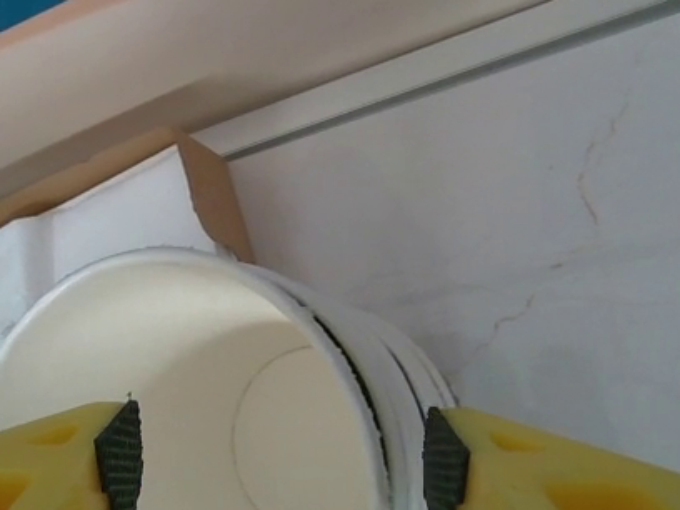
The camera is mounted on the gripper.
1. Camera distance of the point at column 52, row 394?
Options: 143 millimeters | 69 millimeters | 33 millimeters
143 millimeters
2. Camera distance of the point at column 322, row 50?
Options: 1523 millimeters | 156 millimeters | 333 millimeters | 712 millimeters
333 millimeters
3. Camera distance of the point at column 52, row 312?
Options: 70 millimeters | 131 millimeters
131 millimeters
